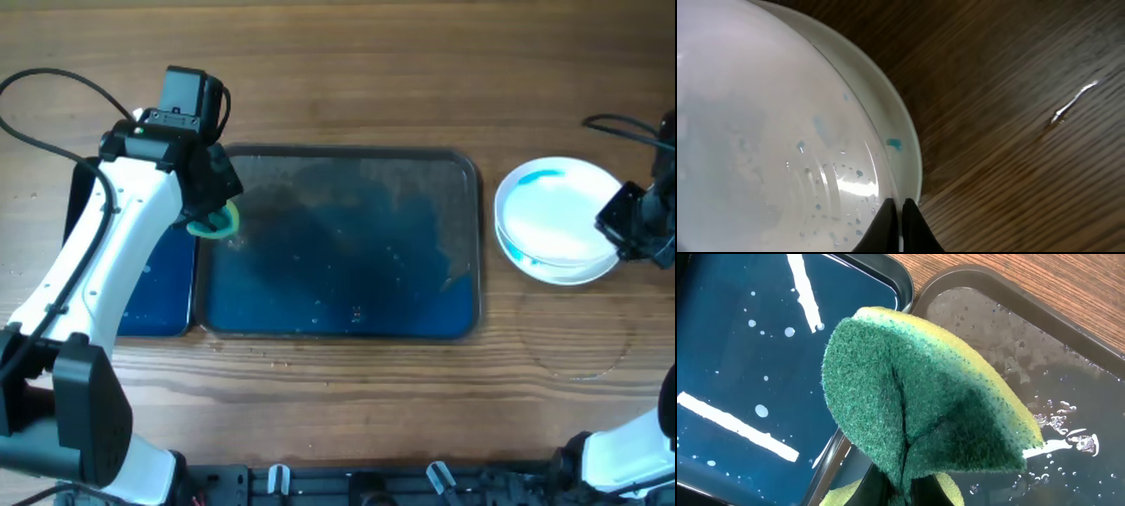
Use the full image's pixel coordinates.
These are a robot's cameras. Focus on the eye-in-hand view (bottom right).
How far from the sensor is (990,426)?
0.206 ft

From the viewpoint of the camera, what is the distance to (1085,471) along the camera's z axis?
232mm

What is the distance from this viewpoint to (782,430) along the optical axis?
21.0cm

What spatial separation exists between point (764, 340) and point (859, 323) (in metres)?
0.165

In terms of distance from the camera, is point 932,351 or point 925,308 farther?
point 925,308

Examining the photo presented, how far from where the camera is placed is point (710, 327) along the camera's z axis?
0.194 meters

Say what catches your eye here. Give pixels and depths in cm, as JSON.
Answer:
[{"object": "dark tray", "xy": [1069, 394], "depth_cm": 21.9}, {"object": "sponge", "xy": [915, 408], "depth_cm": 7.1}]

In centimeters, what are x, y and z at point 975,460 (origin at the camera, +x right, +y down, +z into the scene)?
(2.1, 2.3, 6.4)

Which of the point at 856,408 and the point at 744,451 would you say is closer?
the point at 856,408

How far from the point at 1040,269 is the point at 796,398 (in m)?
0.251

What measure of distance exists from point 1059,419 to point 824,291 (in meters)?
0.251

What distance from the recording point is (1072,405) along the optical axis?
0.220 metres

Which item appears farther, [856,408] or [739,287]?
[739,287]

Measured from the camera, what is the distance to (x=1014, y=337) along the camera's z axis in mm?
208

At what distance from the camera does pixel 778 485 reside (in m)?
0.218

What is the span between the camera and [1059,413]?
0.221m

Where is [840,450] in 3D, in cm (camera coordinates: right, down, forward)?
(-5.7, 6.5, 21.2)

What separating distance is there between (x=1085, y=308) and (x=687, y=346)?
36.1 cm
